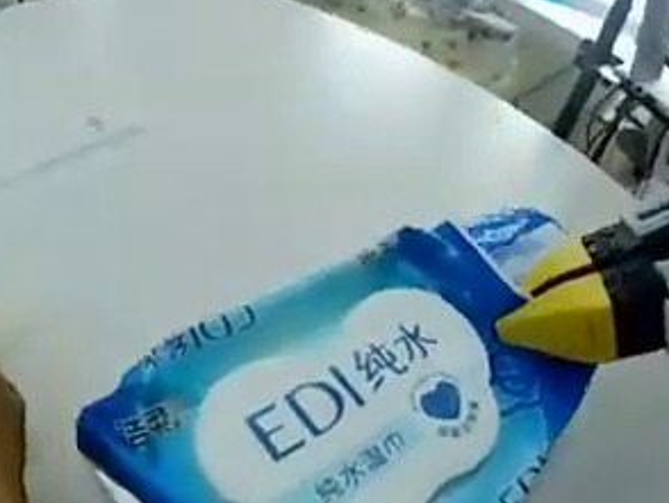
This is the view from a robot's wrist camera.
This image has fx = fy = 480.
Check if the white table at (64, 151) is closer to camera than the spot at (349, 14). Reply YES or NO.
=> YES
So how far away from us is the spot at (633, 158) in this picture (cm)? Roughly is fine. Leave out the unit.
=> 183
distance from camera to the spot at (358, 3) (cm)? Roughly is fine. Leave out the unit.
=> 373
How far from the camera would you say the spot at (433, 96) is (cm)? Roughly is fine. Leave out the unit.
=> 55
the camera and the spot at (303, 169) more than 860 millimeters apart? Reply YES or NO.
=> NO
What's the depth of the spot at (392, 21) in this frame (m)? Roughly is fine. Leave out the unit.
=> 3.59
